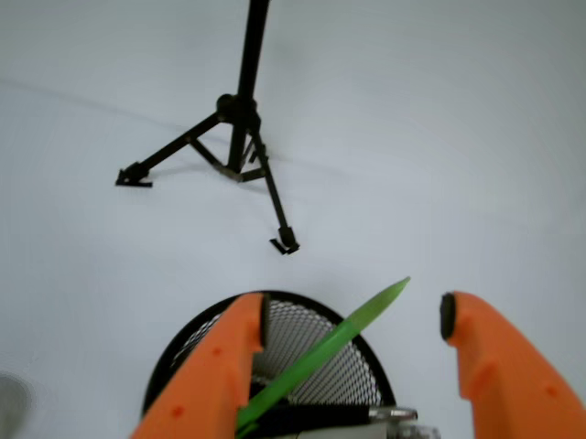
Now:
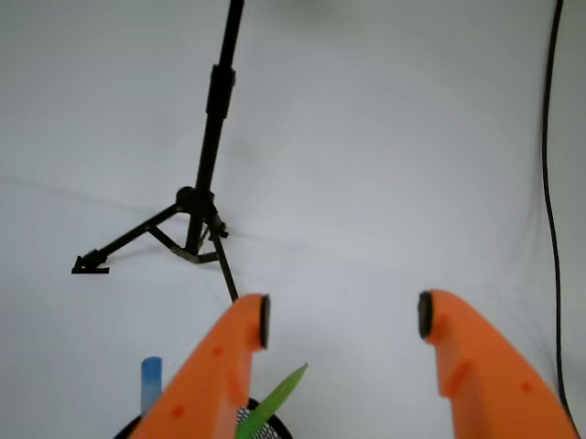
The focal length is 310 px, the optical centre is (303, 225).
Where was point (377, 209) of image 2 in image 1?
[439, 130]
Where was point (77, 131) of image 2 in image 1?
[107, 31]
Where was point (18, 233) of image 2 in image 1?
[58, 145]
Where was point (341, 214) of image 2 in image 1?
[396, 134]
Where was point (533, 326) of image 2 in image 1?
out of view
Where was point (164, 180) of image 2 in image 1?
[201, 91]
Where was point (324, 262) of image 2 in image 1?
[372, 188]
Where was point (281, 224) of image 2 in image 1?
[327, 145]
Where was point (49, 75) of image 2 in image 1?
out of view
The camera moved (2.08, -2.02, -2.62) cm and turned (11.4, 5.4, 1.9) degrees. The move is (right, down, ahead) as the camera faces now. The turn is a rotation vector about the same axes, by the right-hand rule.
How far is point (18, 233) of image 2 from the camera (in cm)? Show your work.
Match in image 1: (58, 145)
Lens distortion: small
Without the rotation = (58, 145) rotated by (-11.4, -5.4, -1.9) degrees = (13, 213)
Parallax in y = 213 - 233 = -20 px
Pixels from centre = 213 - 225 = -12 px
Depth = (focal length × move down - pixels from centre × move ahead) / parallax = (310 × (-2.02) - (-12) × (-2.62)) / (-20) = (-626.2 - 31.44) / (-20) = -657.64 / (-20) = 32.9 cm
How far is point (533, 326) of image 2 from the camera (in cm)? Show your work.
Match in image 1: out of view, so can't triangulate
Depth by eye ≈ 47.4 cm
